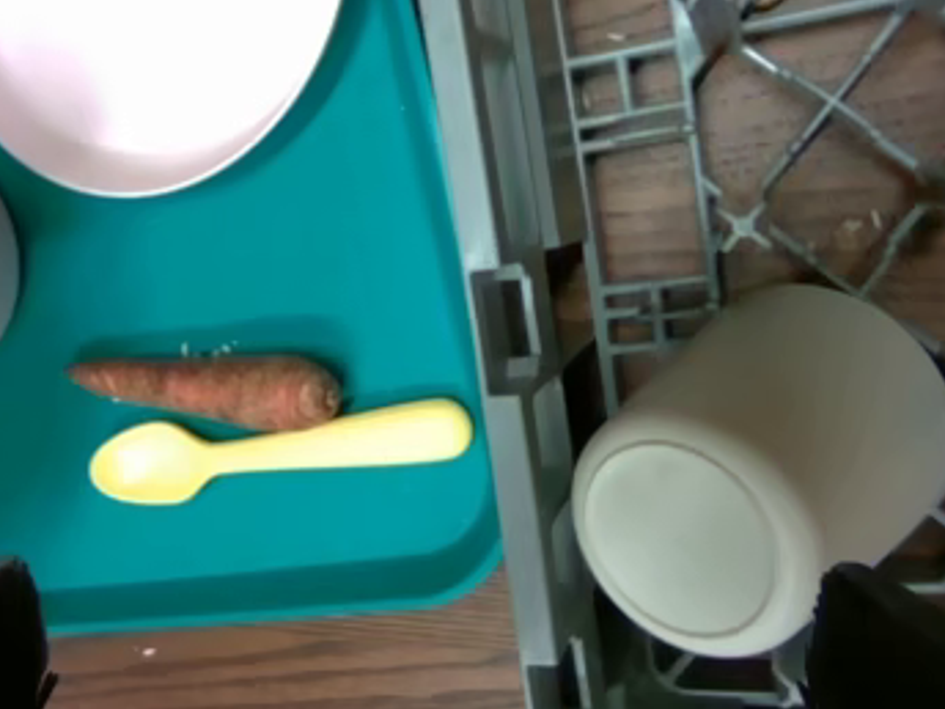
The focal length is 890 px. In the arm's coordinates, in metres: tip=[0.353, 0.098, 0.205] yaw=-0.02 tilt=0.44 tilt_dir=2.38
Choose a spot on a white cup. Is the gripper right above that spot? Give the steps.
White cup: at (770, 463)
Spot straight below the gripper: (632, 311)
Error right in the image ≈ 0.038 m
Error up in the image ≈ -0.010 m
Image right, in the arm's axes = (cos(yaw), sin(yaw)) = (cos(-0.02), sin(-0.02)) = (1.000, -0.020)
Image up, in the arm's axes = (-sin(yaw), cos(yaw)) = (0.020, 1.000)
Move = error right × image right + error up × image up = 0.038 × (1.000, -0.020) + (-0.010) × (0.020, 1.000) = (0.038, -0.011) m
Target = tip + move = (0.353, 0.098) + (0.038, -0.011) = (0.391, 0.087) m
Length of the move = √(0.038² + (-0.011)²) = 0.040 m
Lined up (within 0.02 m)? 0.040 ≥ 0.02, so no
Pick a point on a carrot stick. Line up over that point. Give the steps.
Carrot stick: at (262, 394)
Spot straight below the gripper: (632, 311)
Error right in the image ≈ -0.125 m
Error up in the image ≈ -0.036 m
Image right, in the arm's axes = (cos(yaw), sin(yaw)) = (cos(-0.02), sin(-0.02)) = (1.000, -0.020)
Image up, in the arm's axes = (-sin(yaw), cos(yaw)) = (0.020, 1.000)
Move = error right × image right + error up × image up = -0.125 × (1.000, -0.020) + (-0.036) × (0.020, 1.000) = (-0.126, -0.033) m
Target = tip + move = (0.353, 0.098) + (-0.126, -0.033) = (0.227, 0.065) m
Length of the move = √((-0.126)² + (-0.033)²) = 0.130 m
Lined up to begin with (within 0.02 m)? 0.130 ≥ 0.02, so no
